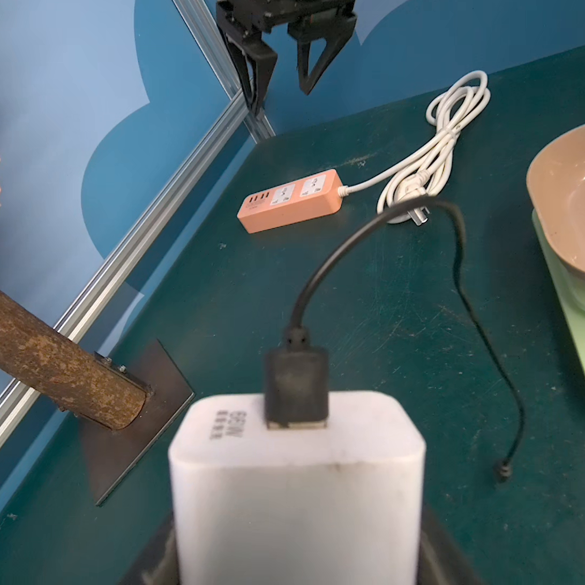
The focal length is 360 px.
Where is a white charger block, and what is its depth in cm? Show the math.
Position in the image: (299, 486)
Edge pixels: (171, 488), (422, 488)
Size in the image = 422 − 171 = 251 px
True size ≈ 4.6 cm
Depth = focal length × true size ÷ size in the image = 360 × 4.6 ÷ 251 = 6.6 cm
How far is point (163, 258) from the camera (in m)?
0.587
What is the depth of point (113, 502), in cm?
35.7
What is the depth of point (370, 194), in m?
0.443
